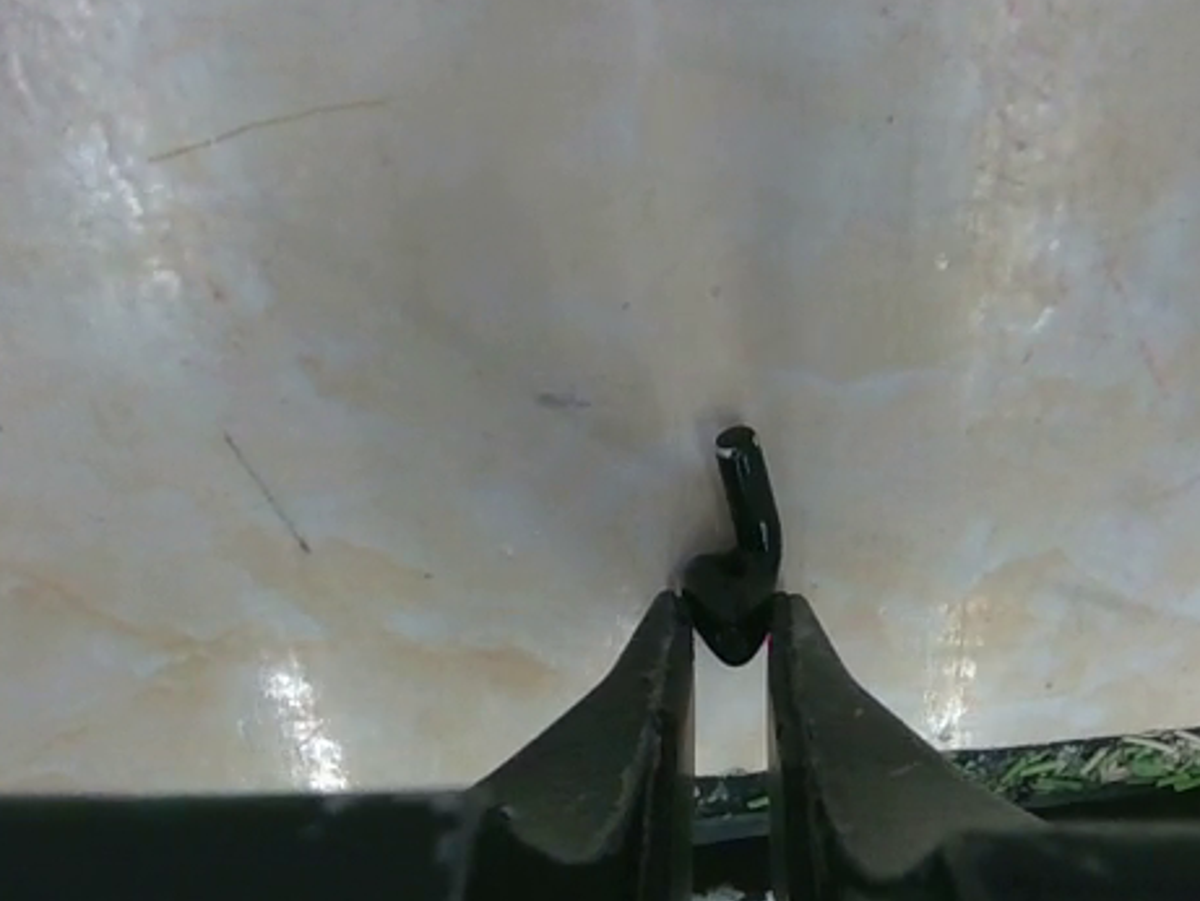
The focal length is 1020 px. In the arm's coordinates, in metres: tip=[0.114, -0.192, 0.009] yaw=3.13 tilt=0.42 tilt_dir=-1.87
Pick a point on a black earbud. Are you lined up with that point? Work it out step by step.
Black earbud: pixel (737, 548)
Going straight down, the gripper lands at: (732, 608)
Gap right in the picture ≈ 0.001 m
Gap up in the picture ≈ 0.011 m
Picture right, in the arm's axes = (cos(yaw), sin(yaw)) = (cos(3.13), sin(3.13)) = (-1.000, 0.012)
Picture up, in the arm's axes = (-sin(yaw), cos(yaw)) = (-0.012, -1.000)
Move = gap right × picture right + gap up × picture up = 0.001 × (-1.000, 0.012) + 0.011 × (-0.012, -1.000) = (-0.001, -0.011) m
New position = tip + move = (0.114, -0.192) + (-0.001, -0.011) = (0.113, -0.203) m
Length of the move = √((-0.001)² + (-0.011)²) = 0.011 m
Lined up (within 0.02 m)? 0.011 < 0.02, so yes
